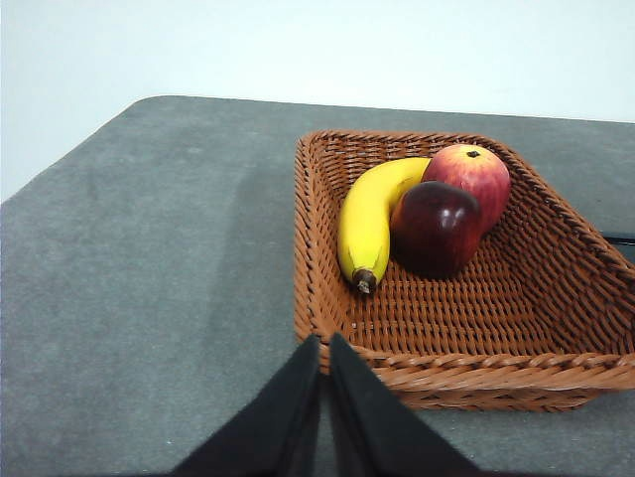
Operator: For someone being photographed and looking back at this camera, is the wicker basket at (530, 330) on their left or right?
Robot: Left
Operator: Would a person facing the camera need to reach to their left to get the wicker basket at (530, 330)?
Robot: Yes
